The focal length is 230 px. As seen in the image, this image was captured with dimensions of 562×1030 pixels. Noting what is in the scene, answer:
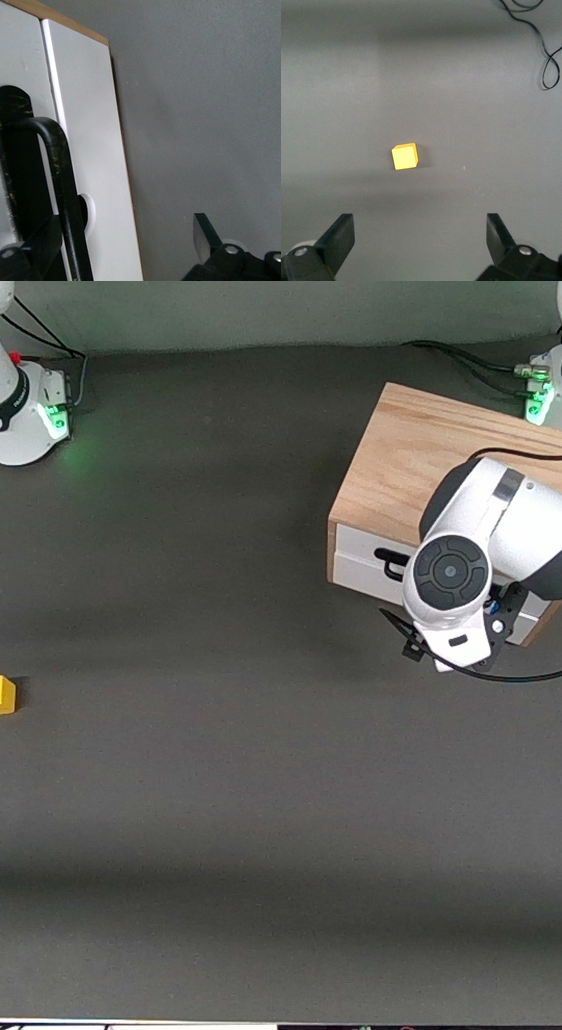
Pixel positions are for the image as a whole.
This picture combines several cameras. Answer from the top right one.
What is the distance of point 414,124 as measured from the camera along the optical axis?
22.32 inches

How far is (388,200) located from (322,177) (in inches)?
7.37

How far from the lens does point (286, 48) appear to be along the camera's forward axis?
56.2 centimetres

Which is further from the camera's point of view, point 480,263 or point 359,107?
point 480,263

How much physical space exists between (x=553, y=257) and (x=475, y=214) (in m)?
0.246

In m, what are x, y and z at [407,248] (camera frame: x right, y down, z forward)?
(-0.038, 0.300, 0.622)

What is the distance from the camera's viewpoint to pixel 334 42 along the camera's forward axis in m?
0.551

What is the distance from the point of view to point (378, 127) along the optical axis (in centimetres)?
57.5

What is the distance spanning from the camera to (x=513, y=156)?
22.03 inches

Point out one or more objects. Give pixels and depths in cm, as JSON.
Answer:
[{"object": "block", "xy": [404, 157], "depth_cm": 52.8}]

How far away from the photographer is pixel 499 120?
0.549 metres

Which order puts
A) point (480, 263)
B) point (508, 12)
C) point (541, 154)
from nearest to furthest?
point (508, 12) < point (541, 154) < point (480, 263)

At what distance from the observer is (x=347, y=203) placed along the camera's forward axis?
61.4cm

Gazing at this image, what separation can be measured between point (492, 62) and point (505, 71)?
1.59 inches

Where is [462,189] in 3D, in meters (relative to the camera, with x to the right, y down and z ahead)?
(0.107, 0.127, 0.583)

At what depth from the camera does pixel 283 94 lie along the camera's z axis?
0.581m

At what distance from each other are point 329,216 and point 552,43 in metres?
0.713

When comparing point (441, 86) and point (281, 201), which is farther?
point (281, 201)
